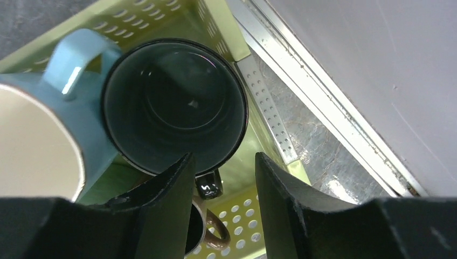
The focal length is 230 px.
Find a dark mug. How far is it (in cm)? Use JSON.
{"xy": [175, 103], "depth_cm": 17.8}
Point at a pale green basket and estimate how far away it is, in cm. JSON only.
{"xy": [133, 21], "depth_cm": 16.6}
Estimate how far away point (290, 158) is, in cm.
16.4
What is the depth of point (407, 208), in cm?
3.3
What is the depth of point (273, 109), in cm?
15.3
